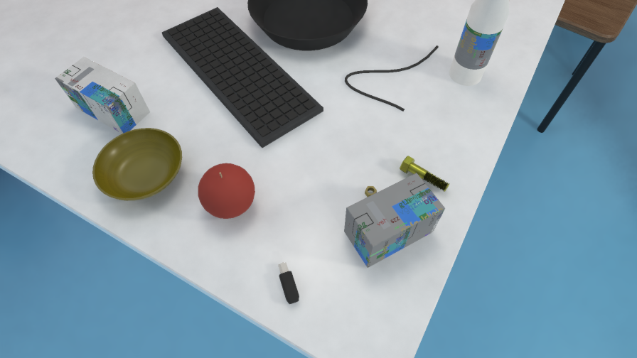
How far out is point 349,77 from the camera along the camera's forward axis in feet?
2.594

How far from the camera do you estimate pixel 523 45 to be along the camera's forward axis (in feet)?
2.738

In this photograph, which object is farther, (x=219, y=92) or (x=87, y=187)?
(x=219, y=92)

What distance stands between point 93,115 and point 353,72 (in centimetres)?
46.8

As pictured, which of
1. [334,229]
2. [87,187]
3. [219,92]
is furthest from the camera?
[219,92]

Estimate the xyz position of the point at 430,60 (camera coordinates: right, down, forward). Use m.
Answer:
(0.216, -0.229, 0.814)

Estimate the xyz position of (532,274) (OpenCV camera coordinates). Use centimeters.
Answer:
(67.8, 30.3, 134.0)

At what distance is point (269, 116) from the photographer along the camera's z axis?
71.9 centimetres

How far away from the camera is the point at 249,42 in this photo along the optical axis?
2.699 feet

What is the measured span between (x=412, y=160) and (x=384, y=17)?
1.256ft

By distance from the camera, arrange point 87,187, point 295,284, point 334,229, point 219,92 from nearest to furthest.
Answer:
1. point 295,284
2. point 334,229
3. point 87,187
4. point 219,92

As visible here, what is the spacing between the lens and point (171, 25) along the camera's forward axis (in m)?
0.877

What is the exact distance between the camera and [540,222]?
1437mm

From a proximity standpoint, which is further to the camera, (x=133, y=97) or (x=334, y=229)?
(x=133, y=97)

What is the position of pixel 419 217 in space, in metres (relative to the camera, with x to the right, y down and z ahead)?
(0.132, 0.050, 0.549)

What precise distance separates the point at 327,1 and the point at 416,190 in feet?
1.751

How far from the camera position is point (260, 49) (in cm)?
81.4

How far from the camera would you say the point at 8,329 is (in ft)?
4.148

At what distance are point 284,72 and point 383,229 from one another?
38.4 centimetres

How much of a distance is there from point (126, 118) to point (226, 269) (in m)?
0.319

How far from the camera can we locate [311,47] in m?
0.818

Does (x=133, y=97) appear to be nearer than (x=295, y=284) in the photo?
No

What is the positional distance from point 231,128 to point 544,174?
127.1 centimetres
